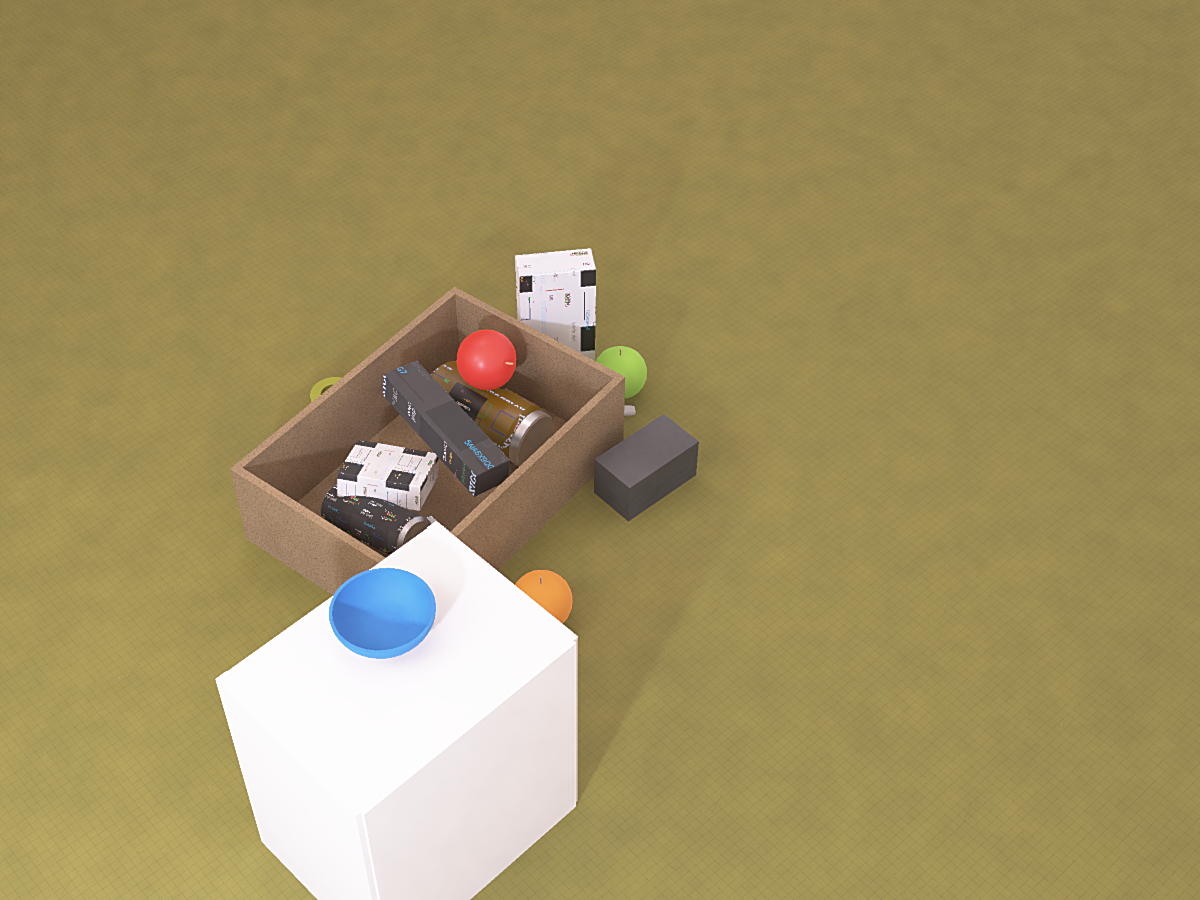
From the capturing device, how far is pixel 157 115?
241.6 cm

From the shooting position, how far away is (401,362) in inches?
76.42

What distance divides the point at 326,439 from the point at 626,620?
0.415 meters

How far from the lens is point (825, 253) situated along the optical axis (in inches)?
87.21

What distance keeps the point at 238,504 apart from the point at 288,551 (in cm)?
7.8

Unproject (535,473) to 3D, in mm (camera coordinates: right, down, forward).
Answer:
(-72, 26, 1796)

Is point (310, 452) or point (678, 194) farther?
point (678, 194)

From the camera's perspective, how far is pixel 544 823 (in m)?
1.589

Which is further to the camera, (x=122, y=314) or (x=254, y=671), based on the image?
(x=122, y=314)

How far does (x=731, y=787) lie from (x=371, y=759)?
452mm

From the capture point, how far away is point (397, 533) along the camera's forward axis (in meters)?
1.735

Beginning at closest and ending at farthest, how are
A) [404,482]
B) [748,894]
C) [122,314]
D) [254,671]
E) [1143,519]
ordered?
[254,671]
[748,894]
[404,482]
[1143,519]
[122,314]

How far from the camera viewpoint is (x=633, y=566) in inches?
72.31

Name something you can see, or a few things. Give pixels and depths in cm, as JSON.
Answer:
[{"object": "bowl", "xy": [382, 612], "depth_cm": 143.7}]

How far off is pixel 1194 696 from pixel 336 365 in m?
1.091

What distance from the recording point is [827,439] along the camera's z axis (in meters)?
1.976

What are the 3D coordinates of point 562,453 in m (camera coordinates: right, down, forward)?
(-0.043, 0.004, 1.830)

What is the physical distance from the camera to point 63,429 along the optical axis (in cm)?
197.3
